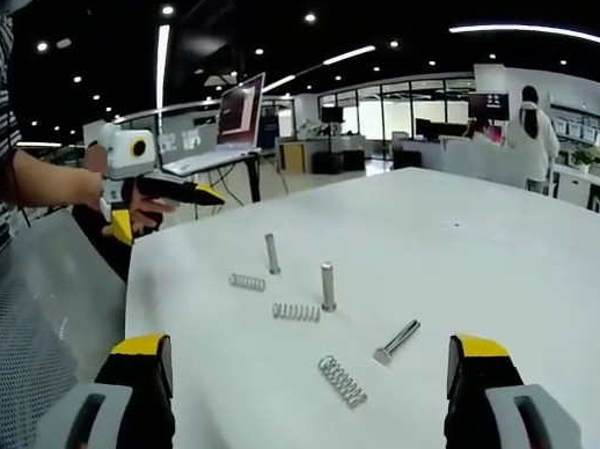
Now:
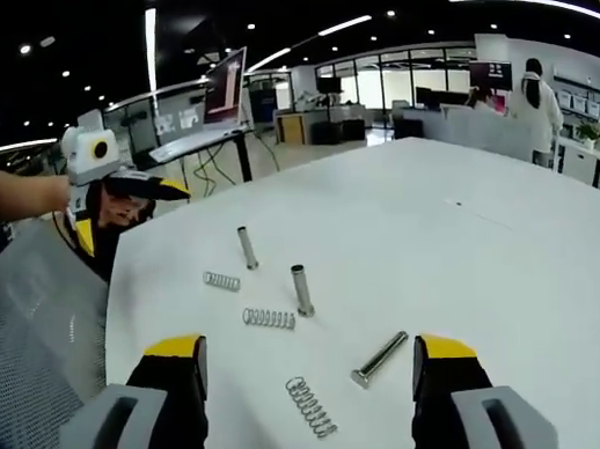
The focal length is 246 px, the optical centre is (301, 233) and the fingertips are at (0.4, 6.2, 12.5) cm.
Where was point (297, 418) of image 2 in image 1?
[329, 391]
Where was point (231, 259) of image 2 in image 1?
[254, 265]
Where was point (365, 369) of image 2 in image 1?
[386, 347]
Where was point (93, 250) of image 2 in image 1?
[130, 239]
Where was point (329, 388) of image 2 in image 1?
[355, 366]
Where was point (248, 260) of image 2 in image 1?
[271, 266]
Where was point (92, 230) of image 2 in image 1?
[129, 221]
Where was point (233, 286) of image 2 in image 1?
[259, 286]
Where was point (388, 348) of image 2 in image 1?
[403, 332]
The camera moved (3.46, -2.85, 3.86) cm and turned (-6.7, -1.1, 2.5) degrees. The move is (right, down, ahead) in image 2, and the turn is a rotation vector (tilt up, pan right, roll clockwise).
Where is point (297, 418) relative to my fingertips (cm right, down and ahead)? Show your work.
Match in image 1: (329, 391)
Lens distortion: too large to triangulate
Depth ≈ 14.2 cm
Right of the camera ≈ -0.3 cm
Down from the camera ≈ 13.5 cm
Offset = (right, down, depth) - fingertips = (-0.3, 13.5, 14.2) - (0.4, 6.2, 12.5) = (-0.7, 7.3, 1.7) cm
Between the fingers? no
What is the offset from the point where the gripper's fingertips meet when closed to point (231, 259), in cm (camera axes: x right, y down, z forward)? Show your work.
Match in image 1: (254, 265)
Lens distortion: small
Without the rotation = (254, 265) rotated by (6.7, 1.1, -2.5) degrees = (260, 238)
Shift in x = 260 - 231 = 29 px
Pixels from centre = 260 - 301 = -41 px
Depth = (focal length × move right - pixels from centre × move ahead) / shift = (246 × 3.46 - (-41) × 3.86) / 29 = (851.16 - (-158.26)) / 29 = 1009.42 / 29 = 34.8 cm
Right of the camera ≈ -10.3 cm
Down from the camera ≈ 3.8 cm
Offset = (right, down, depth) - fingertips = (-10.3, 3.8, 34.8) - (0.4, 6.2, 12.5) = (-10.7, -2.4, 22.3) cm
Between the fingers? no
